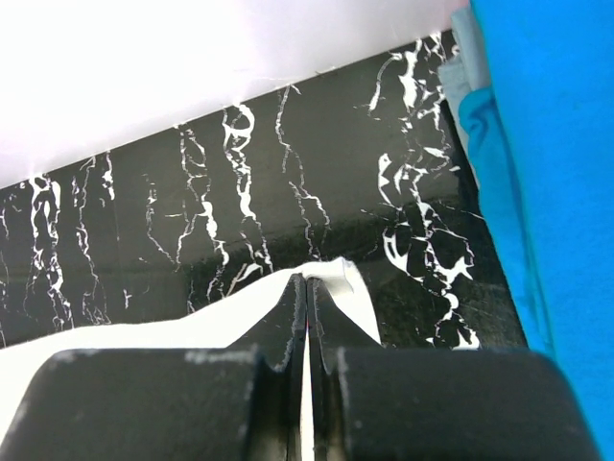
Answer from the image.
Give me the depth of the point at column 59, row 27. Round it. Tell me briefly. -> The z-distance from the camera to the point at column 59, row 27 is 19 cm.
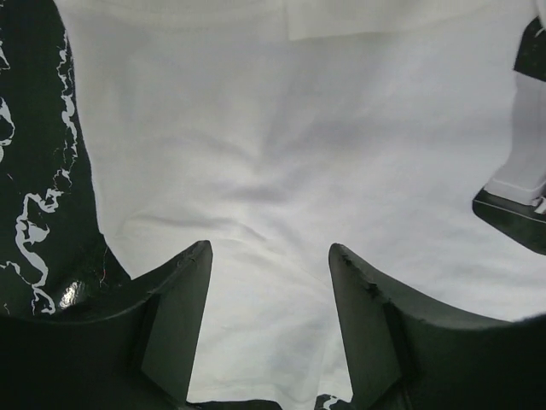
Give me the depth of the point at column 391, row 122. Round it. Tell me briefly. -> The z-distance from the camera to the point at column 391, row 122 is 17 cm.
